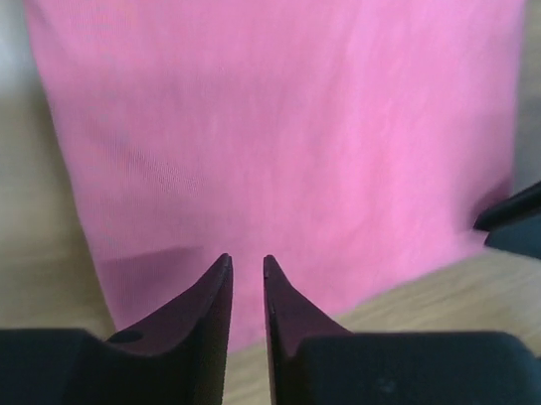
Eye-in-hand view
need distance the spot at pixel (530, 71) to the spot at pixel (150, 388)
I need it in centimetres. 31.5 cm
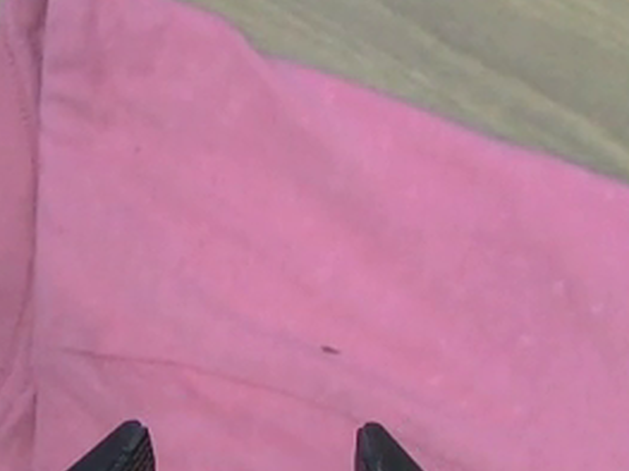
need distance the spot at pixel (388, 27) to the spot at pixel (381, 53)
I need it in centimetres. 0.9 cm
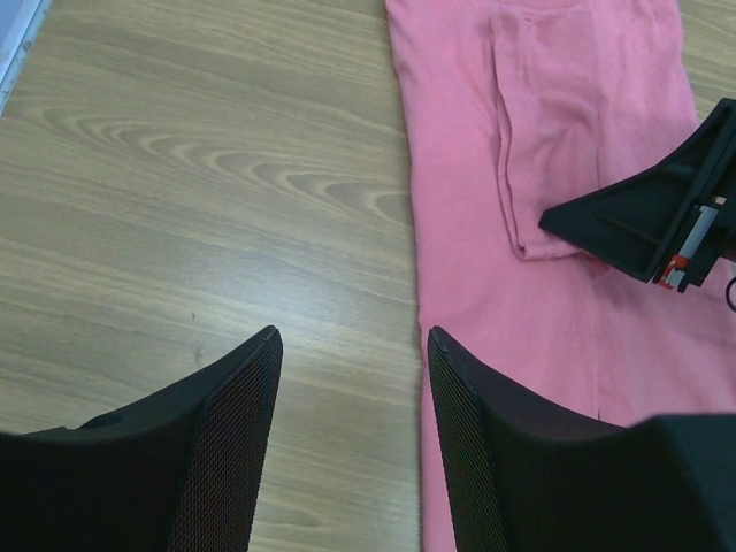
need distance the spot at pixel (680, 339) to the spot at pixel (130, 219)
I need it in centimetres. 38.9 cm
